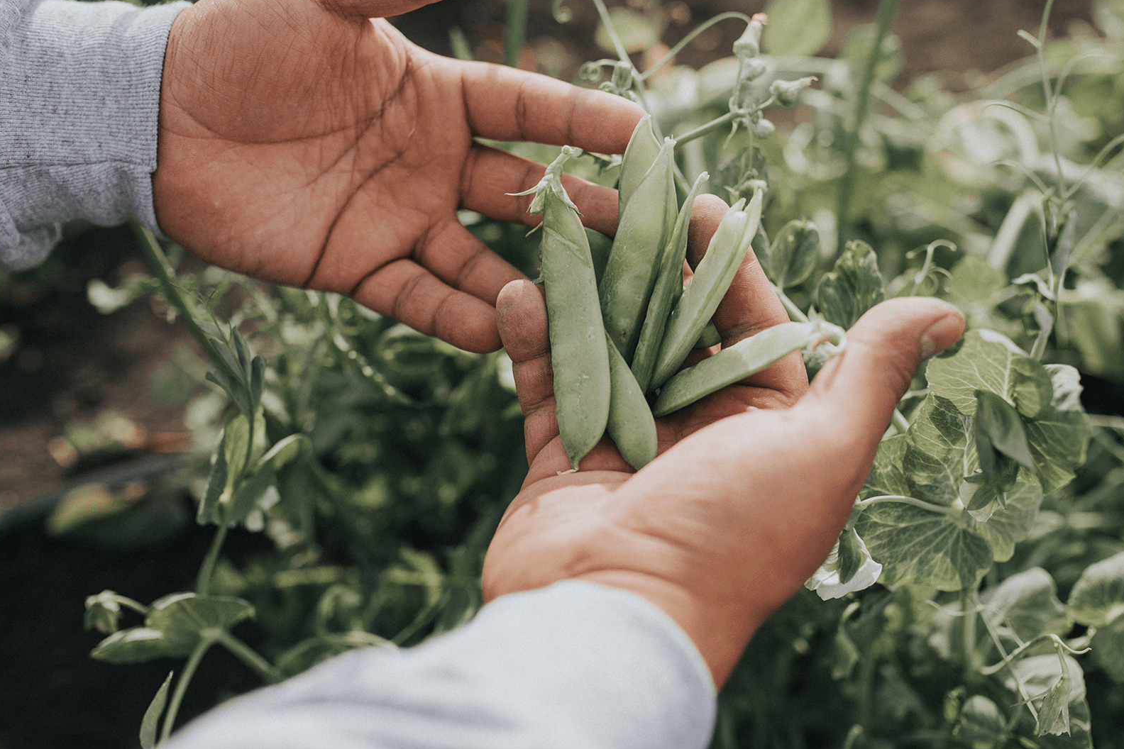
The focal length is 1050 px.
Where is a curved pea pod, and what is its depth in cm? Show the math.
Pixel: (572, 318)
Opposite edges: (563, 147), (577, 467)
Span in pixels = sqrt((577 - 563)^2 + (467 - 147)^2) = 320 px
True span ≈ 7.6 cm
Depth = focal length * true span / span in pixels = 1050 * 7.6 / 320 = 24.9 cm
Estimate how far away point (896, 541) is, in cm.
24.0
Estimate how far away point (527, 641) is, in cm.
18.6
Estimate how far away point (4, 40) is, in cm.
27.7
